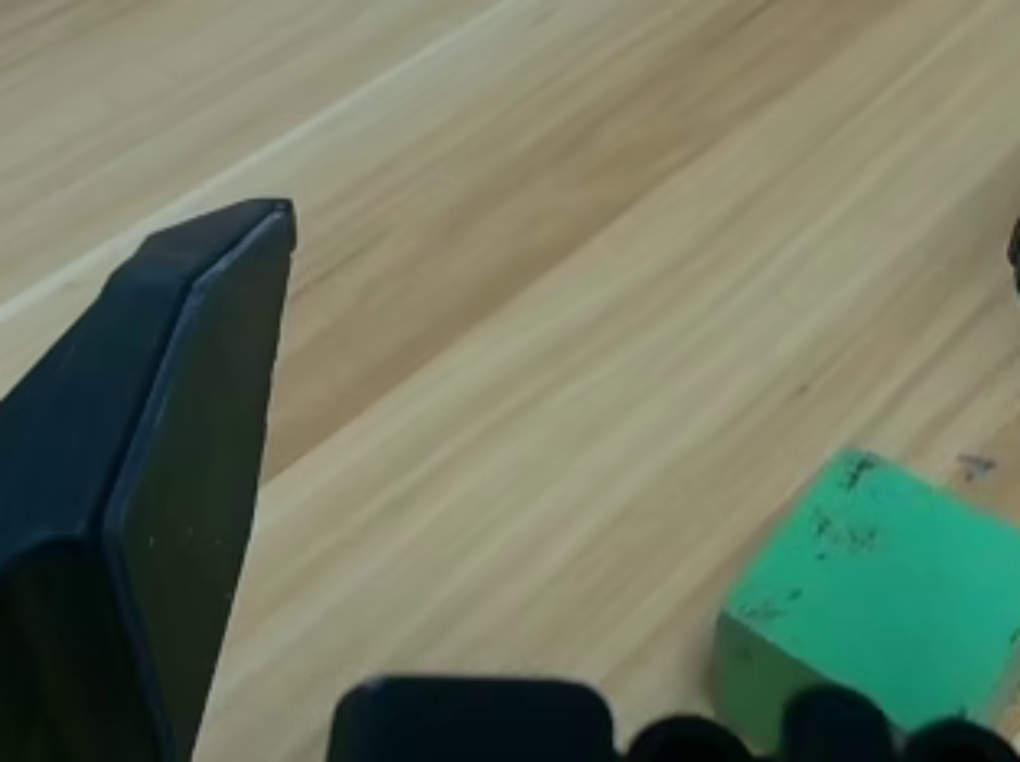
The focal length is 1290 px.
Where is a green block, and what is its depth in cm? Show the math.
Pixel: (891, 594)
Endpoints: (752, 566), (1005, 700)
Span in pixels = sqrt((1005 - 752)^2 + (700 - 566)^2) = 286 px
Real span ≈ 4.2 cm
Distance from the camera = focal length * real span / span in pixels = 1290 * 4.2 / 286 = 18.9 cm
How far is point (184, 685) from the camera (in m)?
0.086
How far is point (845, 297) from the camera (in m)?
0.292
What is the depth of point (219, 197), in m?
0.332
